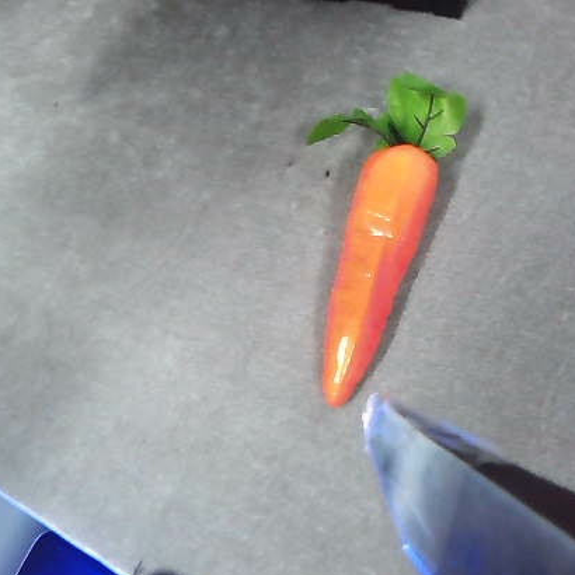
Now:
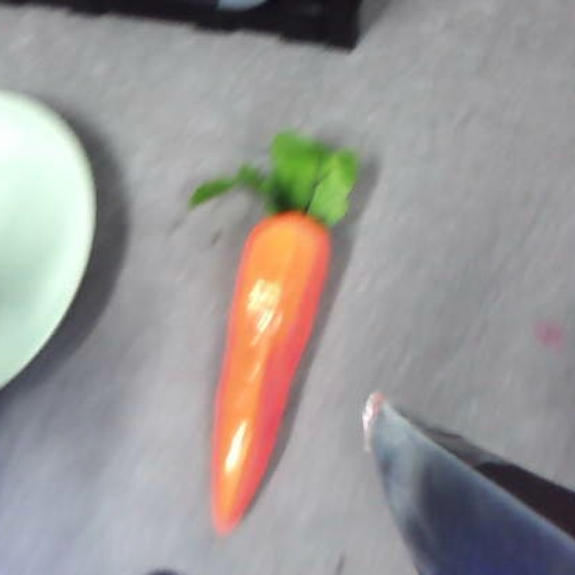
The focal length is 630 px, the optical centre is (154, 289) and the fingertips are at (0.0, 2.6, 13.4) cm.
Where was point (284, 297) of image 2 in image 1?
[396, 214]
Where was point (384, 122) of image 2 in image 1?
[489, 78]
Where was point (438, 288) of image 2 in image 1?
[536, 217]
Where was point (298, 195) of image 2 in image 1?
[411, 129]
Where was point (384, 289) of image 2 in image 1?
[486, 216]
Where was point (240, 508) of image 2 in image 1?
[348, 391]
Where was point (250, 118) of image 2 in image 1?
[362, 73]
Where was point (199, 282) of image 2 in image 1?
[311, 210]
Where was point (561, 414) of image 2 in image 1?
out of view
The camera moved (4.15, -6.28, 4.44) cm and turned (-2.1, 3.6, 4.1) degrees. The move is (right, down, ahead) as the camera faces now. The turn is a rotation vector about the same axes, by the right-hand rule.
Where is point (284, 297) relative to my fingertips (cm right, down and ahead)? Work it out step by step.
In image 1: (396, 214)
Lens distortion: small
With the camera's turn undone = (396, 214) rotated by (2.1, -3.6, -4.1) degrees = (346, 177)
Parallax in y = 177 - 297 = -120 px
Pixels from centre = 177 - 289 = -112 px
Depth = (focal length × move down - pixels from centre × move ahead) / parallax = (630 × (-6.28) - (-112) × 4.44) / (-120) = (-3956.4 - (-497.28)) / (-120) = -3459.12 / (-120) = 28.8 cm
Right of the camera = (x - centre x) × depth / focal length = (284 - 154) × 28.8 / 630 = 5.9 cm
Down from the camera = (y - centre y) × depth / focal length = (297 - 289) × 28.8 / 630 = 0.4 cm
From the fingertips = (right, down, depth) - fingertips = (5.9, 0.4, 28.8) - (0.0, 2.6, 13.4) = (5.9, -2.2, 15.4) cm
Between the fingers? no
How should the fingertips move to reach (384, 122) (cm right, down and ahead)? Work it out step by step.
In image 1: (489, 78)
Lens distortion: small
With the camera's turn undone = (489, 78) rotated by (2.1, -3.6, -4.1) degrees = (428, 37)
Parallax in y = 37 - 122 = -85 px
Pixels from centre = 37 - 289 = -252 px
Depth = (focal length × move down - pixels from centre × move ahead) / parallax = (630 × (-6.28) - (-252) × 4.44) / (-85) = (-3956.4 - (-1118.88)) / (-85) = -2837.52 / (-85) = 33.4 cm
Right of the camera = (x - centre x) × depth / focal length = (384 - 154) × 33.4 / 630 = 12.2 cm
Down from the camera = (y - centre y) × depth / focal length = (122 - 289) × 33.4 / 630 = -8.9 cm
From the fingertips = (right, down, depth) - fingertips = (12.2, -8.9, 33.4) - (0.0, 2.6, 13.4) = (12.2, -11.5, 20.0) cm
Between the fingers? no
